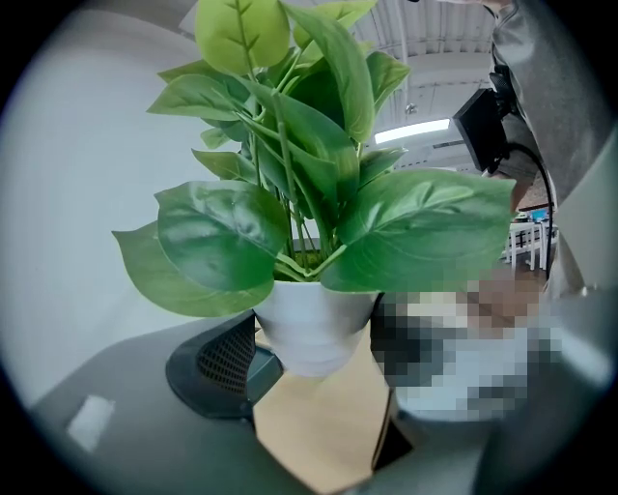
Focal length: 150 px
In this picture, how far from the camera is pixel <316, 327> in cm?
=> 7.2 cm
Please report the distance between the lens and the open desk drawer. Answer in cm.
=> I can't spot any open desk drawer.
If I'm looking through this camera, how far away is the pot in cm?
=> 7.3 cm
